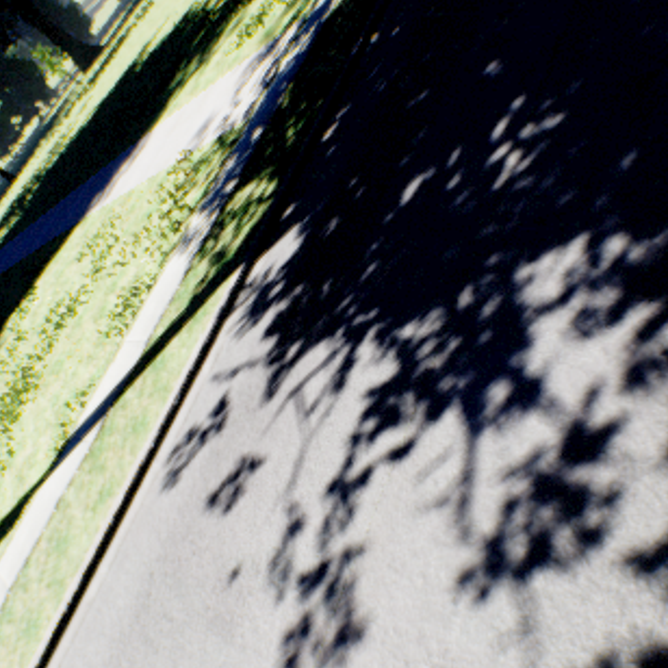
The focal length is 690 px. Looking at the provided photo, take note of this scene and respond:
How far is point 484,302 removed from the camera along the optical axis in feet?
18.1

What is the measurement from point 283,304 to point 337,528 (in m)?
3.47

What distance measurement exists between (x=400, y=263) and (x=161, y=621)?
410 centimetres

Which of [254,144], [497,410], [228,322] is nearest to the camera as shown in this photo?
[497,410]

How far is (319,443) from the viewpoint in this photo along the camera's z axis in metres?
6.18

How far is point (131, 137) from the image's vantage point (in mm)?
24769

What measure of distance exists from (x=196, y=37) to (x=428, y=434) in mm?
24605

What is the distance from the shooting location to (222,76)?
18.3 m

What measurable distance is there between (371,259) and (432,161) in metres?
1.25

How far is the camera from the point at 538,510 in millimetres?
4145

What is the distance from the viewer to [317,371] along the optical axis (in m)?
6.85

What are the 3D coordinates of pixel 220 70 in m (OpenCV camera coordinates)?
(-3.13, -7.24, 19.01)

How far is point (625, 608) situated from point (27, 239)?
33.2 m

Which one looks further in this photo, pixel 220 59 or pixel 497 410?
pixel 220 59

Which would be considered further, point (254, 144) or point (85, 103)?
point (85, 103)

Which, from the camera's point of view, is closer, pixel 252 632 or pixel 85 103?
pixel 252 632

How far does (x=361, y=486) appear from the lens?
17.9 ft

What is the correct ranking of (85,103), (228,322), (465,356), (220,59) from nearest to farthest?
1. (465,356)
2. (228,322)
3. (220,59)
4. (85,103)

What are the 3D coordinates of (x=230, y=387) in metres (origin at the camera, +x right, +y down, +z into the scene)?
(-1.21, 0.62, 8.15)

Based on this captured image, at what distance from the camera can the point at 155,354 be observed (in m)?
10.4

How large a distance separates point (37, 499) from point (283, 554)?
6.67m

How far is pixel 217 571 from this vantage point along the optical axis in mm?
6322

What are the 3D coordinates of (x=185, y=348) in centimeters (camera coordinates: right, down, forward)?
(-205, 19, 958)
